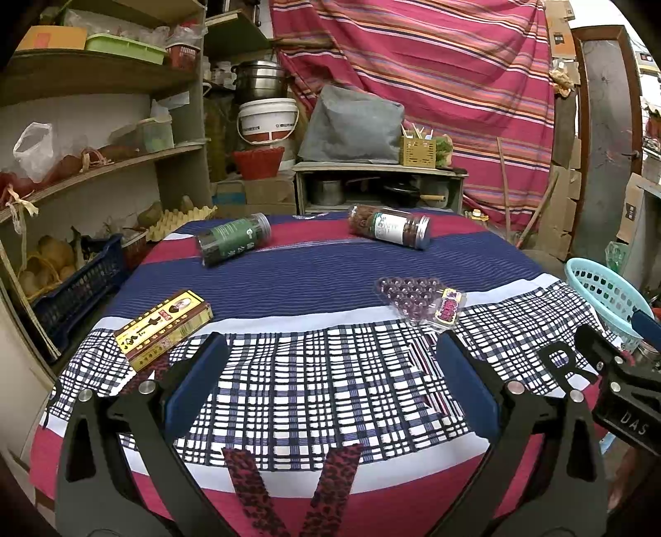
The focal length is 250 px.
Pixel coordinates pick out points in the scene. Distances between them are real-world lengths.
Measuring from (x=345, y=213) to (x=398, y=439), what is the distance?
481 mm

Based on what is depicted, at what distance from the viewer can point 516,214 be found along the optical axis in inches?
56.97

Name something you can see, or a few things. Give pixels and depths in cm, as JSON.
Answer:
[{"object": "low cabinet", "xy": [376, 185], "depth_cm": 120.9}, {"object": "yellow box", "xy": [163, 328], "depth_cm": 23.2}, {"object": "metal lid", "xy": [422, 233], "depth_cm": 39.7}, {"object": "cloth-covered table", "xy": [330, 265], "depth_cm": 38.8}, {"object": "striped curtain", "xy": [434, 83], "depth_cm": 112.1}, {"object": "green-labelled jar", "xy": [232, 239], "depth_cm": 40.0}]

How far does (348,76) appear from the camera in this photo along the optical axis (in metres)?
1.125

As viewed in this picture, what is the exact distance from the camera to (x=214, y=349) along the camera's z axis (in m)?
0.091

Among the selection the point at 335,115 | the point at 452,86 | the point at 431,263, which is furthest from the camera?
the point at 452,86

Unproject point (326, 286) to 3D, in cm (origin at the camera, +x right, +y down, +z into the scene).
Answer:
(-0.5, 3.1, 33.8)

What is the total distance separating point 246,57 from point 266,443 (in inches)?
66.19

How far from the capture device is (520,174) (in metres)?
1.338

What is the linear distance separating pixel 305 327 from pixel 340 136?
1038mm

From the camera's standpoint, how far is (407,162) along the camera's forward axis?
104.1 cm

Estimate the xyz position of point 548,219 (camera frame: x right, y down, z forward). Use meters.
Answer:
(1.676, -0.333, 1.417)

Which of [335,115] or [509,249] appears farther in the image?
[335,115]

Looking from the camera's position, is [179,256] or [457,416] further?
[179,256]

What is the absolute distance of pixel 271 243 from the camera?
1.515 ft

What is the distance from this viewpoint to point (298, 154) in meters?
1.238

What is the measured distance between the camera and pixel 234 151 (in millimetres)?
1158

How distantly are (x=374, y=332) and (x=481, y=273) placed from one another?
0.709ft
